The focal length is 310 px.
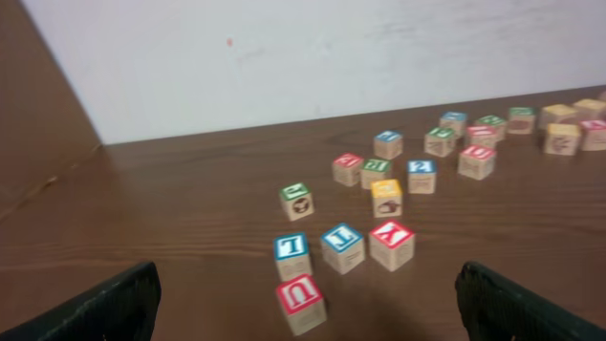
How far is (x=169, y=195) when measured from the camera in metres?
0.47

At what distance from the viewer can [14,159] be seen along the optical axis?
521 mm

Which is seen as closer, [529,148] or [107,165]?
[529,148]

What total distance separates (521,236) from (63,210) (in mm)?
615

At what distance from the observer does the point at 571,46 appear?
51.8 centimetres

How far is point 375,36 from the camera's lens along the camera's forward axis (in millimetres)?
536

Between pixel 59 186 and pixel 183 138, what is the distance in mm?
229

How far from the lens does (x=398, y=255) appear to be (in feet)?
0.92

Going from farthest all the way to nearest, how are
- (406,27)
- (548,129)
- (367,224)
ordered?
(406,27) → (548,129) → (367,224)

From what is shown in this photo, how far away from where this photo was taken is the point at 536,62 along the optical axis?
21.04 inches

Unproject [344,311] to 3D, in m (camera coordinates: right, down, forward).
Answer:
(0.035, 0.120, 0.262)

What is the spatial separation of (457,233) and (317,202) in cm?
16.2

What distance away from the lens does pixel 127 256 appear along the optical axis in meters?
0.37

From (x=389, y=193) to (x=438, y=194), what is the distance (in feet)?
0.24

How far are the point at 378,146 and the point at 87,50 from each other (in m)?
0.58

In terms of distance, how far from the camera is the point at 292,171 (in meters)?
0.47

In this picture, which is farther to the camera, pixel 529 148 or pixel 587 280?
pixel 529 148

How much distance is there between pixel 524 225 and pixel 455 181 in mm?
93

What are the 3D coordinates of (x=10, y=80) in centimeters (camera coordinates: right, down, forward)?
(-49.6, -15.2, 52.5)

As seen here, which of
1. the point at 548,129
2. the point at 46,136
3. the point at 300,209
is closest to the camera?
the point at 300,209

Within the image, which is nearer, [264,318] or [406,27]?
[264,318]

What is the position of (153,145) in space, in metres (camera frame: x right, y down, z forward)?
(-0.311, -0.052, 0.647)

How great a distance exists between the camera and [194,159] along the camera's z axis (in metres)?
0.56
